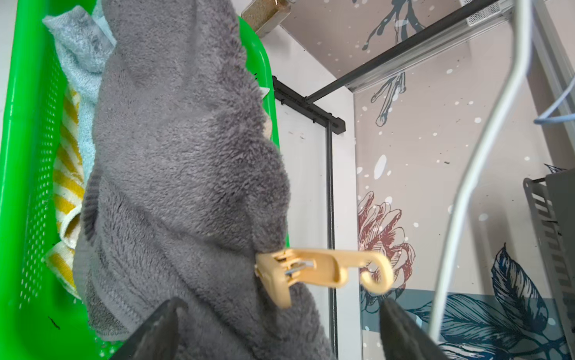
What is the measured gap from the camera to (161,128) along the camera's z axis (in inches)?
5.24

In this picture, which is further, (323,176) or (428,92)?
(428,92)

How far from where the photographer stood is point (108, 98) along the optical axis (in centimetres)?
15.8

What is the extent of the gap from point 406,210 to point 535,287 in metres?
0.244

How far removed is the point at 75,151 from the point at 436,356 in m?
0.320

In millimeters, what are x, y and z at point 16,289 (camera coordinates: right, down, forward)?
(-181, 67, 173)

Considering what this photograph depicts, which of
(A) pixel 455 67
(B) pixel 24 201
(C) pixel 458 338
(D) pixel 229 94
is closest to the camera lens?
(D) pixel 229 94

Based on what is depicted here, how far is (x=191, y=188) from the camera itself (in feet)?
0.412

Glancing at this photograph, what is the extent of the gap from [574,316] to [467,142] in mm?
357

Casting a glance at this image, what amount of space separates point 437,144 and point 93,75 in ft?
2.196

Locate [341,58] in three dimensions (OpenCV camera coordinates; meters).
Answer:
(0.158, -0.339, 0.762)

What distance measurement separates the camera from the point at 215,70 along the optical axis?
124mm

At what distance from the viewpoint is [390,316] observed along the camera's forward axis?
3.55 inches

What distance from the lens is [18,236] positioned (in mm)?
175

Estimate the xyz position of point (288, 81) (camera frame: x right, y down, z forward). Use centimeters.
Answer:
(0.1, -20.7, 57.3)

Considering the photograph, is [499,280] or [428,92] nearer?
[499,280]

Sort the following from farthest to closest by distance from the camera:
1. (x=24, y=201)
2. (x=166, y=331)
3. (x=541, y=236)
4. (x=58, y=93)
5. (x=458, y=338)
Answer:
(x=458, y=338)
(x=541, y=236)
(x=58, y=93)
(x=24, y=201)
(x=166, y=331)

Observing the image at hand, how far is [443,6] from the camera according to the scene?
0.606 metres

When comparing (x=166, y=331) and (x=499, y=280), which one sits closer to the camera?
(x=166, y=331)

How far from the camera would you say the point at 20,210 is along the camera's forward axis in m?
0.177

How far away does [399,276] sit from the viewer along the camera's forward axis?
61.6 cm

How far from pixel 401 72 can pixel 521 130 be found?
32.5cm

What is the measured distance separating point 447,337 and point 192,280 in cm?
58.4
